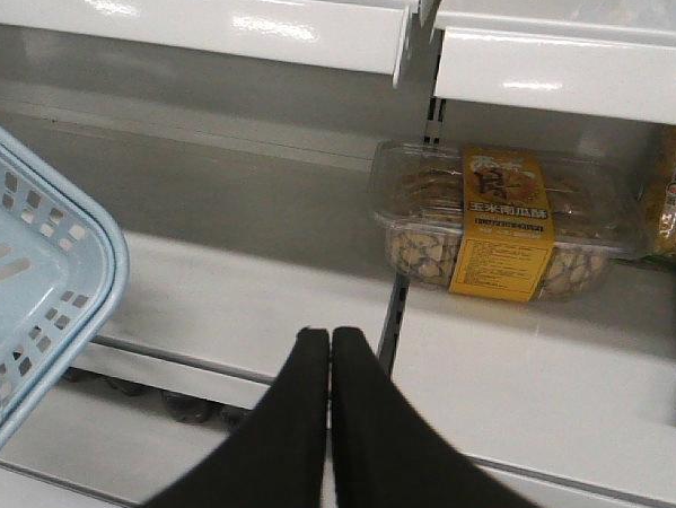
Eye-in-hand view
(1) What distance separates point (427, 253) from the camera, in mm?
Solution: 505
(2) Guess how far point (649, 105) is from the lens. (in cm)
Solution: 22.1
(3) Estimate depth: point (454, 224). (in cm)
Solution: 47.6
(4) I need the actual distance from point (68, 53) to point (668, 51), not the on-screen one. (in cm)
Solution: 72.3
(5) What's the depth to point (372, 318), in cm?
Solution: 51.0
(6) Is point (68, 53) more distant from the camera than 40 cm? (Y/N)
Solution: Y
